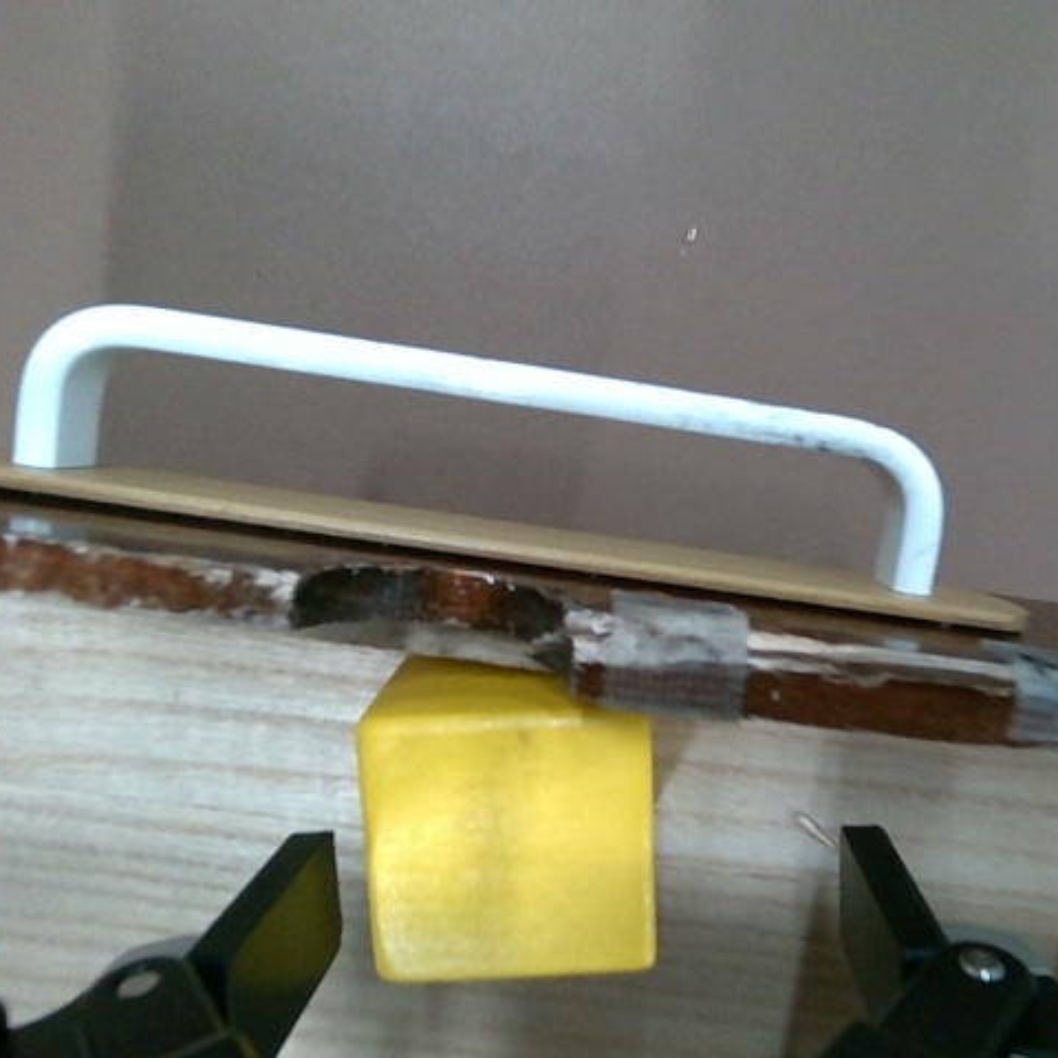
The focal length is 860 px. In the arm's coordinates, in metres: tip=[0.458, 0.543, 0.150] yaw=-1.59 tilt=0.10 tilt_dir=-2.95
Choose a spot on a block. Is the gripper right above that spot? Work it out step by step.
Block: pixel (510, 821)
Spot straight below the gripper: (590, 842)
Error right in the image ≈ -0.011 m
Error up in the image ≈ 0.020 m
Image right, in the arm's axes = (cos(yaw), sin(yaw)) = (cos(-1.59), sin(-1.59)) = (-0.019, -1.000)
Image up, in the arm's axes = (-sin(yaw), cos(yaw)) = (1.000, -0.019)
Move = error right × image right + error up × image up = -0.011 × (-0.019, -1.000) + 0.020 × (1.000, -0.019) = (0.020, 0.011) m
Goal = tip + move = (0.458, 0.543) + (0.020, 0.011) = (0.478, 0.554) m
Distance to move = √(0.020² + 0.011²) = 0.023 m
Lined up (within 0.02 m)? 0.023 ≥ 0.02, so no
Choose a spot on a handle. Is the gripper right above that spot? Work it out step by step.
Handle: pixel (488, 386)
Spot straight below the gripper: (590, 842)
Error right in the image ≈ -0.016 m
Error up in the image ≈ 0.087 m
Image right, in the arm's axes = (cos(yaw), sin(yaw)) = (cos(-1.59), sin(-1.59)) = (-0.019, -1.000)
Image up, in the arm's axes = (-sin(yaw), cos(yaw)) = (1.000, -0.019)
Move = error right × image right + error up × image up = -0.016 × (-0.019, -1.000) + 0.087 × (1.000, -0.019) = (0.087, 0.014) m
Goal = tip + move = (0.458, 0.543) + (0.087, 0.014) = (0.545, 0.557) m
Distance to move = √(0.087² + 0.014²) = 0.088 m
Lined up (within 0.02 m)? 0.088 ≥ 0.02, so no
